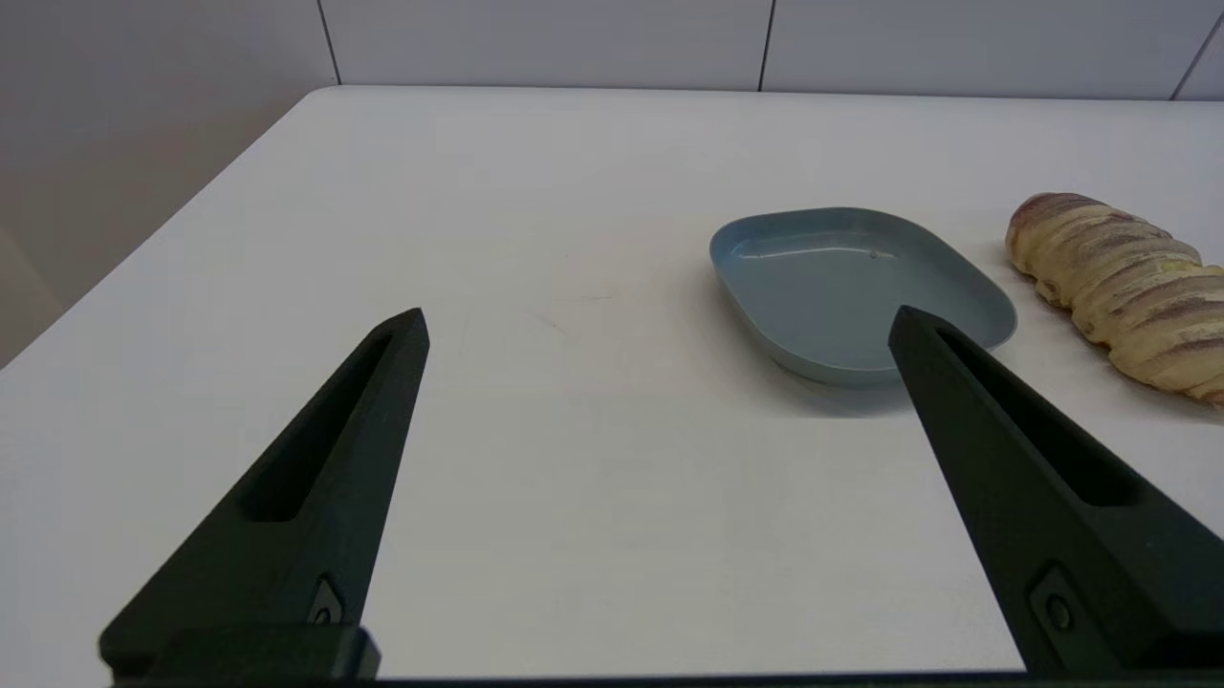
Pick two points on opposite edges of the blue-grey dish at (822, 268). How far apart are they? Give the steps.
Actual span ≈ 12.5 cm
Edge pixels: (739, 308), (989, 280)
Apparent span = √((989 − 739)² + (308 − 280)²) = 252 px
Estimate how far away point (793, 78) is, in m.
0.59
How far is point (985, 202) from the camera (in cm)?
42.7
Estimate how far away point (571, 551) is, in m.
0.22
